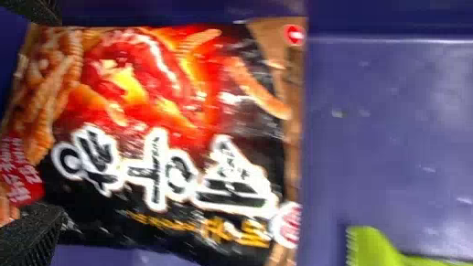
Quick one: is the snack bag at (x=173, y=90) under 10 inches wide? (yes/no) yes
From where this photo was taken, how far away is the snack bag at (x=173, y=90)? No need to be exact. Don't use digits. nine inches
Estimate how far from the lens the purple crate at (x=411, y=145) is. No need to be exact. Don't use digits. nine inches
